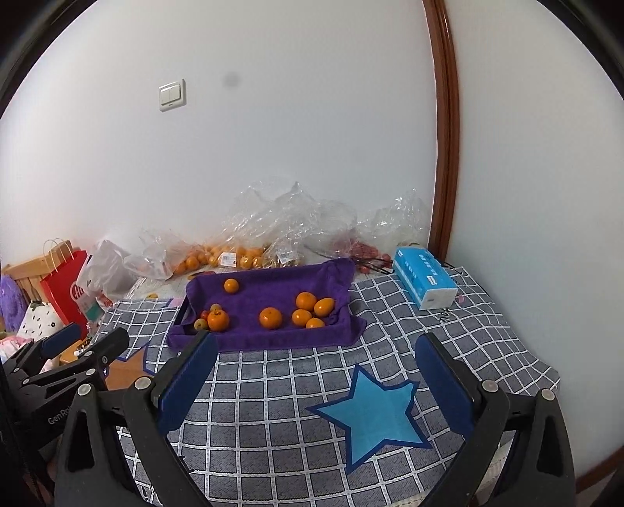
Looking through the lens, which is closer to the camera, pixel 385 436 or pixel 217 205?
pixel 385 436

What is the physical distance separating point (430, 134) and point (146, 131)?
860mm

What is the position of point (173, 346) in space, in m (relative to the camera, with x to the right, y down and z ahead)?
(-0.266, 0.149, 0.371)

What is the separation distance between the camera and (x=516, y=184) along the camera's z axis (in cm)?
37.6

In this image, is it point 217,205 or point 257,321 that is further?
point 217,205

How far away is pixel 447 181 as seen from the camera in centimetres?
62.7

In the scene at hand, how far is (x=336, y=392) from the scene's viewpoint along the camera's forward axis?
0.315 m

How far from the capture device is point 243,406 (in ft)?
0.950

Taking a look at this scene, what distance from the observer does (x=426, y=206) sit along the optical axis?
0.704 metres

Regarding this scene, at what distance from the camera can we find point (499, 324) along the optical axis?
1.314 ft

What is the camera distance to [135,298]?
509 mm

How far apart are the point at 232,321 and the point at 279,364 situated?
0.145m

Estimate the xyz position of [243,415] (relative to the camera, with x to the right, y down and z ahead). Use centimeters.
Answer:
(-10.2, 20.8, 27.7)

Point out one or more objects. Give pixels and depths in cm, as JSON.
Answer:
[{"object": "purple towel", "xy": [273, 339], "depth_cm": 38.3}, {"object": "blue tissue box", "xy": [425, 279], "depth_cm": 44.1}]

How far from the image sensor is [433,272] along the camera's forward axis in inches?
18.03

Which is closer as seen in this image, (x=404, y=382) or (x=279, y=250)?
(x=404, y=382)

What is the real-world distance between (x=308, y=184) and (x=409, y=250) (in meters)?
0.326

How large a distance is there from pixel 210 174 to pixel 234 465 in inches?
26.35
